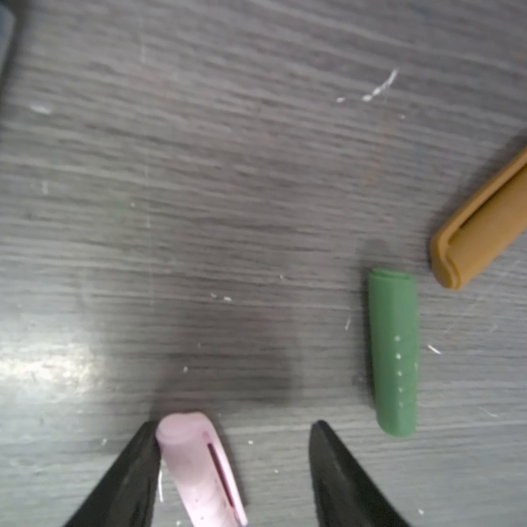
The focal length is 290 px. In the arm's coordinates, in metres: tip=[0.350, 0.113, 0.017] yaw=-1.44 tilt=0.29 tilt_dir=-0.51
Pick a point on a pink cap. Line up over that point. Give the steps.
Pink cap: at (186, 436)
Where the gripper would land: (238, 419)
Error right in the picture ≈ -0.018 m
Error up in the picture ≈ 0.004 m
Picture right, in the arm's axes = (cos(yaw), sin(yaw)) = (cos(-1.44), sin(-1.44)) = (0.130, -0.991)
Picture up, in the arm's axes = (-sin(yaw), cos(yaw)) = (0.991, 0.130)
Move = error right * picture right + error up * picture up = -0.018 * (0.130, -0.991) + 0.004 * (0.991, 0.130) = (0.002, 0.018) m
Target = tip + move = (0.350, 0.113) + (0.002, 0.018) = (0.352, 0.131) m
Length of the move = sqrt(0.002^2 + 0.018^2) = 0.018 m
Already lined up (within 0.02 m)? 0.018 < 0.02, so yes
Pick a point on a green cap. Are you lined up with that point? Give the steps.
Green cap: at (394, 313)
Where the gripper would land: (238, 419)
Error right in the picture ≈ 0.047 m
Error up in the picture ≈ 0.037 m
Picture right, in the arm's axes = (cos(yaw), sin(yaw)) = (cos(-1.44), sin(-1.44)) = (0.130, -0.991)
Picture up, in the arm's axes = (-sin(yaw), cos(yaw)) = (0.991, 0.130)
Move = error right * picture right + error up * picture up = 0.047 * (0.130, -0.991) + 0.037 * (0.991, 0.130) = (0.043, -0.042) m
Target = tip + move = (0.350, 0.113) + (0.043, -0.042) = (0.393, 0.071) m
Length of the move = sqrt(0.043^2 + (-0.042)^2) = 0.060 m
Lined up (within 0.02 m)? 0.060 >= 0.02, so no
